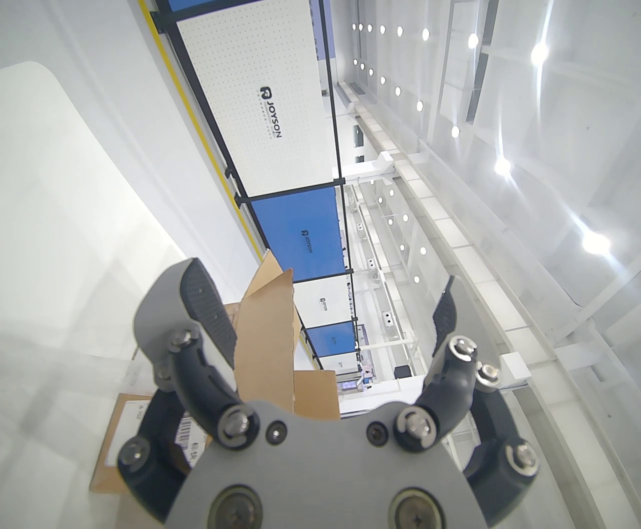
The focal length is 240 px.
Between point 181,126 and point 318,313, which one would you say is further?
point 318,313

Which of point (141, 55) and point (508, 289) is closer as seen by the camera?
point (141, 55)

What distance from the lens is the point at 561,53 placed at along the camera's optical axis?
3023 millimetres

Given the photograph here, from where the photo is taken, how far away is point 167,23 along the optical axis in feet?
4.941

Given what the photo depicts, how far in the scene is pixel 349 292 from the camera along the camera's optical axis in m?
3.809

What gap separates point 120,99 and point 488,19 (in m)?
6.141

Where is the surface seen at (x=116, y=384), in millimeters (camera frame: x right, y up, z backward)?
(-291, -165, -311)

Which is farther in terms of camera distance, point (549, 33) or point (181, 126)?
point (549, 33)

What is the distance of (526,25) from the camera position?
11.026ft

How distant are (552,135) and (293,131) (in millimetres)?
4293

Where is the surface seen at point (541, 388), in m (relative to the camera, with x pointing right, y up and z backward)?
(3.776, -2.207, -3.972)

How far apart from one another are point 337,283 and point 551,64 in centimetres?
473.1

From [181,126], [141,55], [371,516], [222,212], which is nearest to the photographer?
[371,516]

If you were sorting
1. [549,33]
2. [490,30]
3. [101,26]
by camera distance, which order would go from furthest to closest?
[490,30] > [549,33] > [101,26]

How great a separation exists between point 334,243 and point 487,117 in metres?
4.478

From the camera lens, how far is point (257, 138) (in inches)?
83.74

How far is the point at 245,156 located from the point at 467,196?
533.7cm

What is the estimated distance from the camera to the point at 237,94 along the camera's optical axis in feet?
6.167

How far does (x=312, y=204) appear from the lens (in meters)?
2.647

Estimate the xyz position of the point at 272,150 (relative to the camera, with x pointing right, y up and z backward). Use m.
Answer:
(-0.515, 1.067, -2.209)

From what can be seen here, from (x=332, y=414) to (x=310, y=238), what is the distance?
8.313 ft

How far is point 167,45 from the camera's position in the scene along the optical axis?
63.42 inches

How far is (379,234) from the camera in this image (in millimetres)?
7939
